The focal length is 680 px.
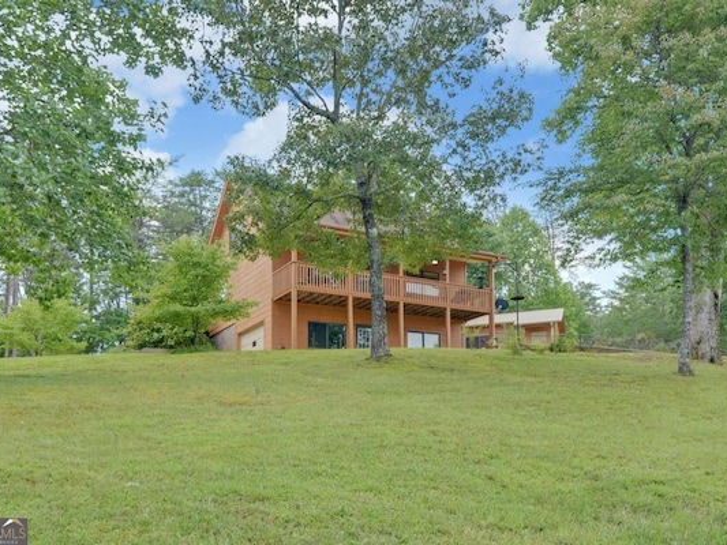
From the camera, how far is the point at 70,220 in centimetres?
1205

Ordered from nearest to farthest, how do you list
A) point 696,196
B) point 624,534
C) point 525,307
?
1. point 624,534
2. point 696,196
3. point 525,307

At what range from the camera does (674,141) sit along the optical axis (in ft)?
48.7

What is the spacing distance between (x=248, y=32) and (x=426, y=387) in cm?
924

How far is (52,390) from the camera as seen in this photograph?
38.9ft

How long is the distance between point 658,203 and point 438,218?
5185 millimetres

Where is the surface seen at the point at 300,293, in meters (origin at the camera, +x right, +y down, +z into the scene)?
(-2.09, 0.71, 22.73)

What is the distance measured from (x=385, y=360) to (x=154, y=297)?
878 centimetres

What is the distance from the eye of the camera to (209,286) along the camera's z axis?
21.2 metres

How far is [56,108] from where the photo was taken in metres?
11.6

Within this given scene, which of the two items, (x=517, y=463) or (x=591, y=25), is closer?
(x=517, y=463)

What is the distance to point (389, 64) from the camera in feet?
52.8

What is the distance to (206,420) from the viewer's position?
30.2 ft

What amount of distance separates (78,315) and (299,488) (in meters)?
22.0

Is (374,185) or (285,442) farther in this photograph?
(374,185)

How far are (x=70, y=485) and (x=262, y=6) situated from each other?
12.8 metres

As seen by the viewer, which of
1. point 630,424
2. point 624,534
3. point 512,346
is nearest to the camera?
point 624,534

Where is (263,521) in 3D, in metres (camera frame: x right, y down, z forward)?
(-0.81, 2.02, 5.53)

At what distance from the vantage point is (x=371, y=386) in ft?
41.1

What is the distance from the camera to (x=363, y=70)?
16241 millimetres

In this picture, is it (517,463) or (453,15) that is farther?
(453,15)

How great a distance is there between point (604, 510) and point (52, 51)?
1293 cm

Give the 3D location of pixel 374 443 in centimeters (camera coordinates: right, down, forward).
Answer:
(13, 202, 799)
